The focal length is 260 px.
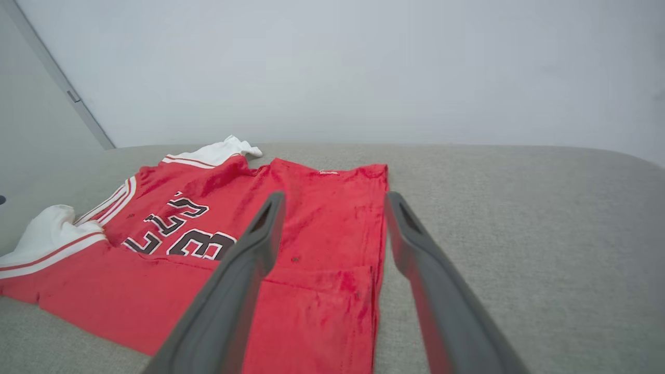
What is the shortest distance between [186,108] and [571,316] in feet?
2.681

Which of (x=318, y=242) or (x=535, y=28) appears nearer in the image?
(x=318, y=242)

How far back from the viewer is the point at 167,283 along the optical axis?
0.748 feet

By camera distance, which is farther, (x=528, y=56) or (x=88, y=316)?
(x=528, y=56)

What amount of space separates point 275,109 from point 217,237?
0.414 meters

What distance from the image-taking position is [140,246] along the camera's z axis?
0.270 meters

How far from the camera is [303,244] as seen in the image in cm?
25.0

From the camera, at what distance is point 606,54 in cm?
39.6

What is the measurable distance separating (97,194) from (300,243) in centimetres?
37.6

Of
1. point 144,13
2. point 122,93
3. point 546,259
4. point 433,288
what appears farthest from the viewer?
point 122,93

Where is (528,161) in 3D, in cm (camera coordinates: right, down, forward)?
(26.1, -3.1, 33.1)

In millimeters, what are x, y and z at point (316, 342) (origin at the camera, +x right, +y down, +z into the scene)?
(-11, 113, 180)

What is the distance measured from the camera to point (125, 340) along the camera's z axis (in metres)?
0.197

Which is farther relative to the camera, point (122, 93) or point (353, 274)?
point (122, 93)

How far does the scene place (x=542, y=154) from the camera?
1.128 ft

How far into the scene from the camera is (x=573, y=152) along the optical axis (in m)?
0.342

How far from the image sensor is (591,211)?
24.6 cm

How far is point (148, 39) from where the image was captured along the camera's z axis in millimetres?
585

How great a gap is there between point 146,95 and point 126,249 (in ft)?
1.996

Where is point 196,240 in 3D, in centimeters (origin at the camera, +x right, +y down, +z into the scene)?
(-14.7, 6.1, 27.5)

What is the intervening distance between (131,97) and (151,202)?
22.57 inches

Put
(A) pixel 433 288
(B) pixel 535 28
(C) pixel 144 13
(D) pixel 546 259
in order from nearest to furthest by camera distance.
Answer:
(A) pixel 433 288
(D) pixel 546 259
(B) pixel 535 28
(C) pixel 144 13

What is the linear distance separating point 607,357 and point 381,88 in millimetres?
488
